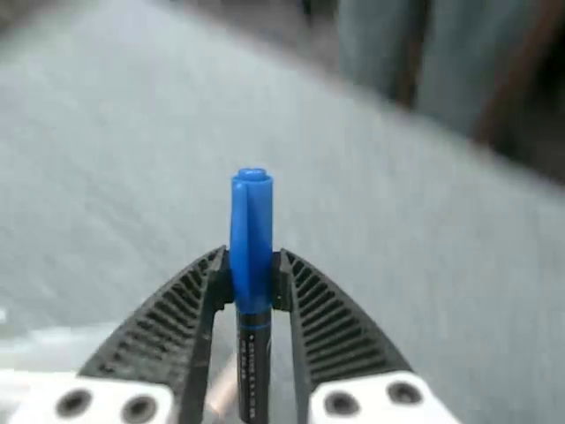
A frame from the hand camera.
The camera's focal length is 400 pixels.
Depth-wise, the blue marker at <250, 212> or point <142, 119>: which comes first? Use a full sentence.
Of the two, the blue marker at <250, 212> and point <142, 119>, the one nearest the camera is the blue marker at <250, 212>.
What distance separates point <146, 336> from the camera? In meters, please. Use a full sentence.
The distance from the camera to point <146, 336> is 0.09 m.
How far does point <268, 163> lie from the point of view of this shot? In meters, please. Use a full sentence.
In camera coordinates, point <268, 163> has a depth of 0.45 m.
